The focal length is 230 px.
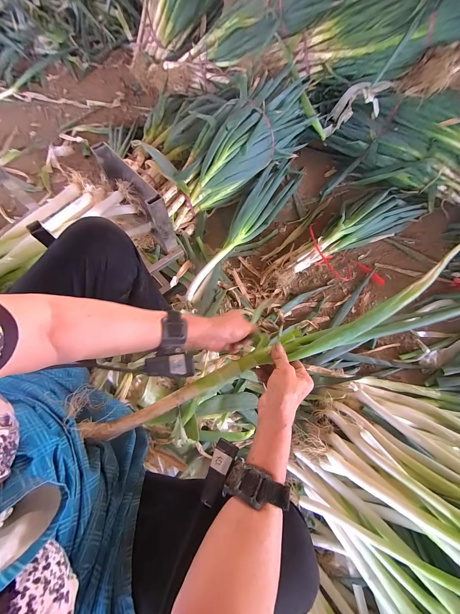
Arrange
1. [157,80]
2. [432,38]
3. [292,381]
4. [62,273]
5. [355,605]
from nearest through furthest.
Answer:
[292,381] → [62,273] → [355,605] → [432,38] → [157,80]

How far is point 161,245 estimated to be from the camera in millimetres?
710

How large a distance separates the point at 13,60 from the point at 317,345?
2.18 m

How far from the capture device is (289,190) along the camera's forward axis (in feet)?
3.47

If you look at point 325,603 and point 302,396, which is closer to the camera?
point 302,396

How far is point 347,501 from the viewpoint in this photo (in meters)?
0.52

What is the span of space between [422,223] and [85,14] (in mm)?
2216

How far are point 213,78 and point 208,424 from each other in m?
1.43

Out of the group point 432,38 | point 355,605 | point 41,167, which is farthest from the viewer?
point 41,167

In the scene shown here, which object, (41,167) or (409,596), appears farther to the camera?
(41,167)

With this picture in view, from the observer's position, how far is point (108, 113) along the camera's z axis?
4.279 ft

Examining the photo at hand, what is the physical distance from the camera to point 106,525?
270 millimetres

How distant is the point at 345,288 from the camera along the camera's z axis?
88.6cm

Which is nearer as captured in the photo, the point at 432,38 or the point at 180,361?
the point at 180,361

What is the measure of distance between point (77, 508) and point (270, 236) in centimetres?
94.9

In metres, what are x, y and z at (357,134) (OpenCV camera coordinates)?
(0.577, -0.758, 1.032)

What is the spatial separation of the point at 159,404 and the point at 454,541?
0.62m

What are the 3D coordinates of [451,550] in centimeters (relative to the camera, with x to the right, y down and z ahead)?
(45.7, 50.3, 41.9)

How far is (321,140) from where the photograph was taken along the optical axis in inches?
43.10

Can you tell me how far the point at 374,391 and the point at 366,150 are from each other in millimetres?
1044

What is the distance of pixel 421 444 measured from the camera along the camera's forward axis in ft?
1.77

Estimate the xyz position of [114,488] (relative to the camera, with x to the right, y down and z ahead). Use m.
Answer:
(-0.155, 0.248, 0.300)

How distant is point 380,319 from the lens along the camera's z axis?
36.2 centimetres
